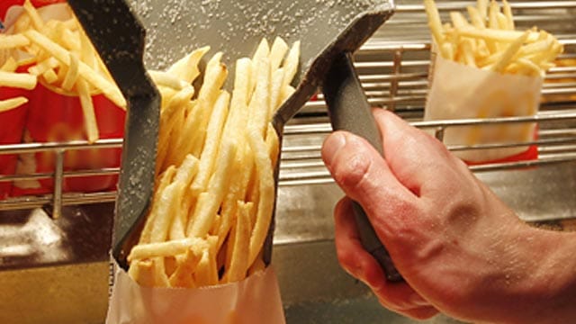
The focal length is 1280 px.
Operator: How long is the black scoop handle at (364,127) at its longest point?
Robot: 147 mm
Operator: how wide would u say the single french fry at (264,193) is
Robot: 8 mm
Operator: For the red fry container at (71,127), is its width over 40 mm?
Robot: yes
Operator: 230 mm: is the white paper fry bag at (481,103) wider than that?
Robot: no
